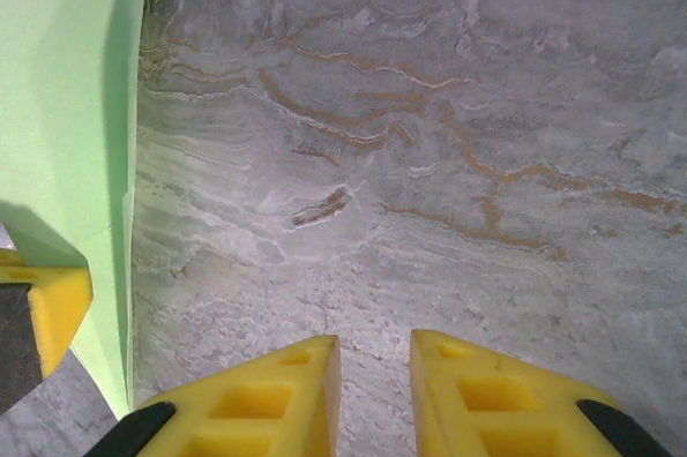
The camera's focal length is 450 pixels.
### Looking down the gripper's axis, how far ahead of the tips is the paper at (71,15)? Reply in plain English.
It's 0.124 m.

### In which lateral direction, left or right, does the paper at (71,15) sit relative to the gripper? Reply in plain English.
It's left for the paper at (71,15).

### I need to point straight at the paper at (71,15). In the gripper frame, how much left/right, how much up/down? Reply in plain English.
Shift 0.123 m to the left and 0.057 m up.

